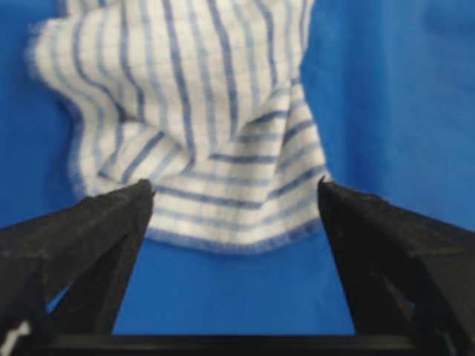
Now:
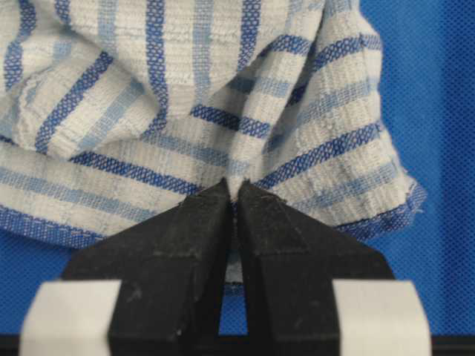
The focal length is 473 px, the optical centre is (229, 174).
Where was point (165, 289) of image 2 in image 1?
on the gripper
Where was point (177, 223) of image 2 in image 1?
on the gripper
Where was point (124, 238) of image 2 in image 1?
on the gripper
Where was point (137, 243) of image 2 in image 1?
on the gripper
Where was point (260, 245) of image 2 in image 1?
on the gripper
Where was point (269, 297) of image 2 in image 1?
on the gripper
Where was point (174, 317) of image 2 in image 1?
on the gripper
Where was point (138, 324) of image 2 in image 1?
on the gripper
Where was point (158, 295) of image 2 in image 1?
on the gripper
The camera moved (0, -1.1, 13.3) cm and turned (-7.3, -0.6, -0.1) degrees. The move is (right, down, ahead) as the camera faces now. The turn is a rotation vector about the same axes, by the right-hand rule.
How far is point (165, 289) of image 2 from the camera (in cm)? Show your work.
Same point in image 1: it moves with the camera, so can't triangulate
Estimated depth ≈ 7.7 cm
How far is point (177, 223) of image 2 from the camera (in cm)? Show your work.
Same point in image 1: it moves with the camera, so can't triangulate
Estimated depth ≈ 10.8 cm
